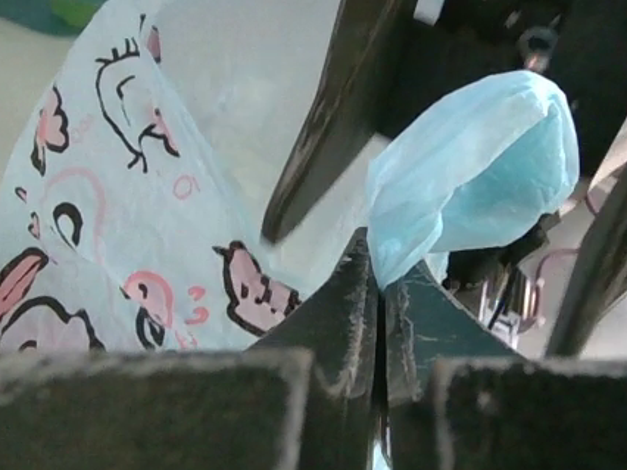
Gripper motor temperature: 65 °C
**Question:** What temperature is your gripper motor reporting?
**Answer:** 65 °C

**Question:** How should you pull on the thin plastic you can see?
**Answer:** Slowly and gently, to avoid tearing it.

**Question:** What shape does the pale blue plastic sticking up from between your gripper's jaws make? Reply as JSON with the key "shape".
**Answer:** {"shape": "loop"}

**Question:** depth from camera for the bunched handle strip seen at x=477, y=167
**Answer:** About 11cm.

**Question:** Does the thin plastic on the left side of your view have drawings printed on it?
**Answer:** Yes, it does.

